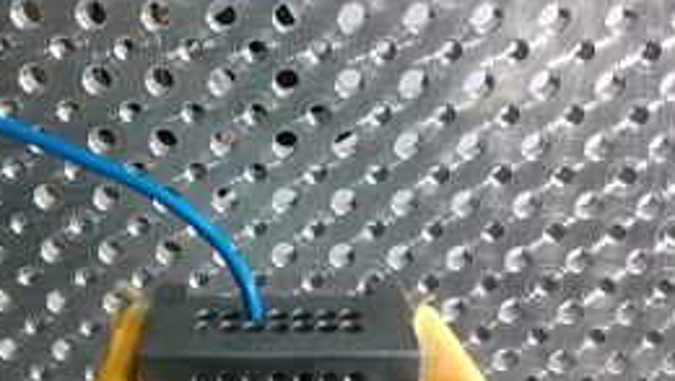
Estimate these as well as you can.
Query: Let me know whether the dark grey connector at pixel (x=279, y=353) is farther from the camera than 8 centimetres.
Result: Yes
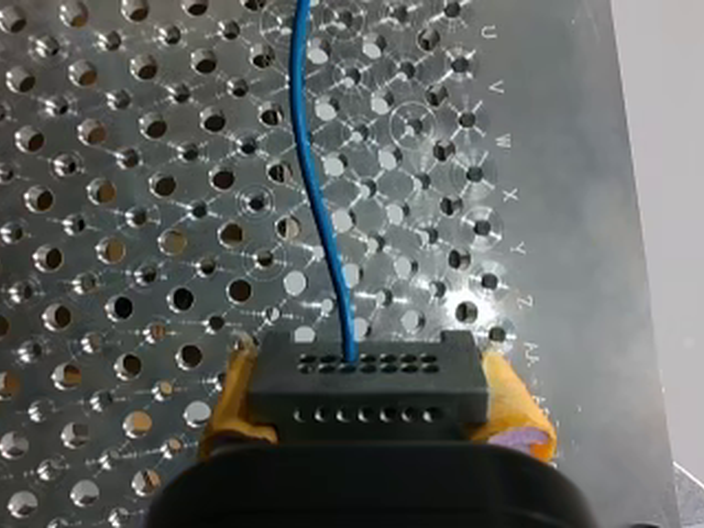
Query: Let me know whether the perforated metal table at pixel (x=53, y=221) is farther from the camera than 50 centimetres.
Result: No
